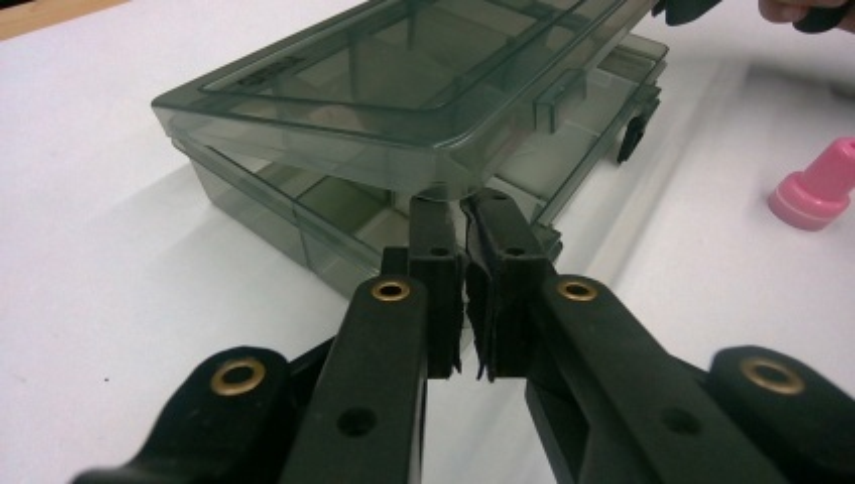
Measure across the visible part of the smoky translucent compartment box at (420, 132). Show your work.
Physical size ≈ 20.3 cm
Opposite edges: (204, 185), (656, 75)
Apparent size = sqrt((656 - 204)^2 + (185 - 75)^2) = 465 px
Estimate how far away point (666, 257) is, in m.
0.182
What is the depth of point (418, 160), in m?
0.094
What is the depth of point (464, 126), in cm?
9.6
